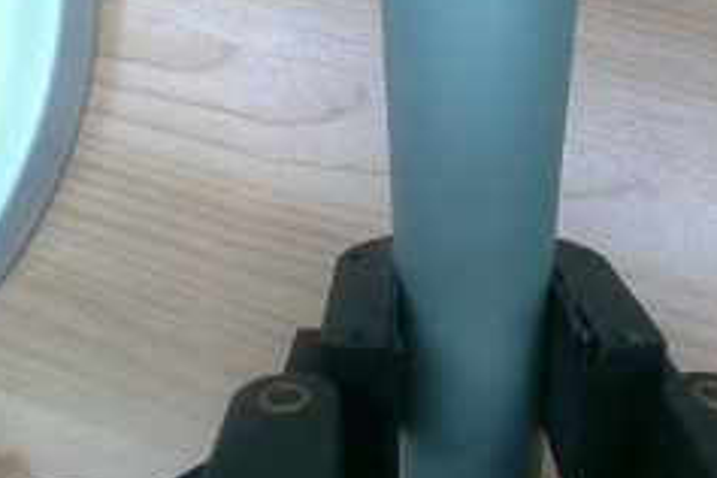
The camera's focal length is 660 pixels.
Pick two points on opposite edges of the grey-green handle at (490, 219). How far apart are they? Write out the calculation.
Real size ≈ 2.1 cm
Endpoints: (394, 219), (555, 219)
Apparent size = 555 − 394 = 161 px
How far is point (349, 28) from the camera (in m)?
0.152
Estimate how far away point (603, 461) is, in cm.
8.0
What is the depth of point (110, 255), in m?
0.158
